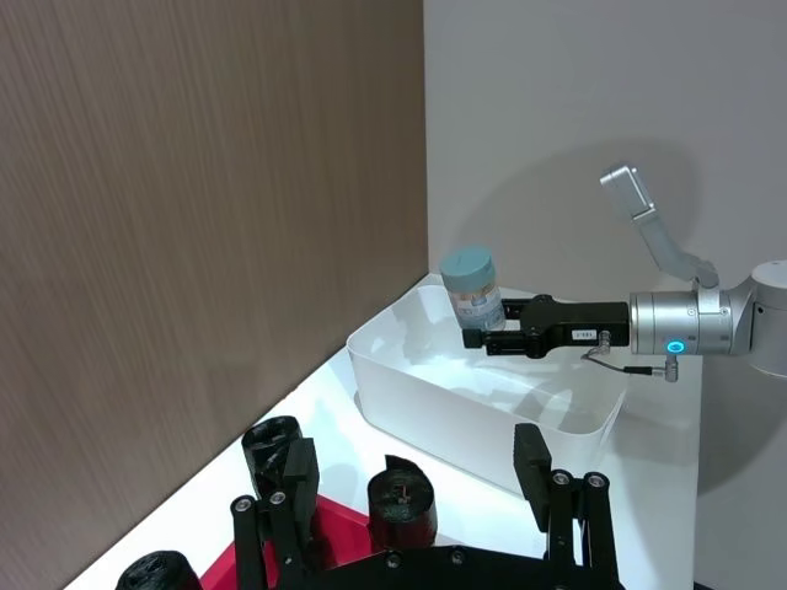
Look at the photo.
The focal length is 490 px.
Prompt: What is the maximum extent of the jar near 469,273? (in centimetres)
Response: 7.7 cm

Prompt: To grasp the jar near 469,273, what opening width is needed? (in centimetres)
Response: 4.4 cm

